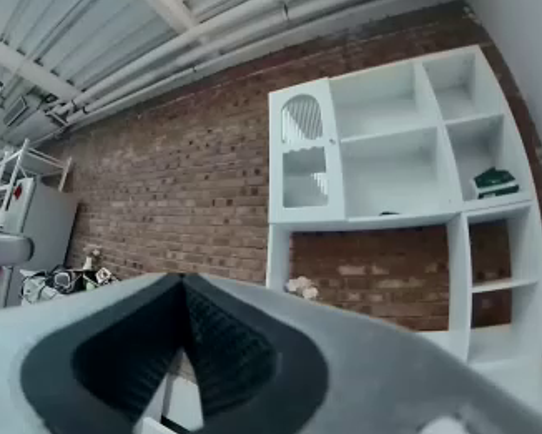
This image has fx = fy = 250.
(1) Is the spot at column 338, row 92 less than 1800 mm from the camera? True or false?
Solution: True
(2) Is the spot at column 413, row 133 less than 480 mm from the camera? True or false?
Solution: False
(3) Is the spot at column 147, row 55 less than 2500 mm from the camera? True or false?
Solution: True
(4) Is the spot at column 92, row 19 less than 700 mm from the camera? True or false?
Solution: False
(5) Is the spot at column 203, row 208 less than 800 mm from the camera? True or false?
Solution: False
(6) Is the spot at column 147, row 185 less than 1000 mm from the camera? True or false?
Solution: False
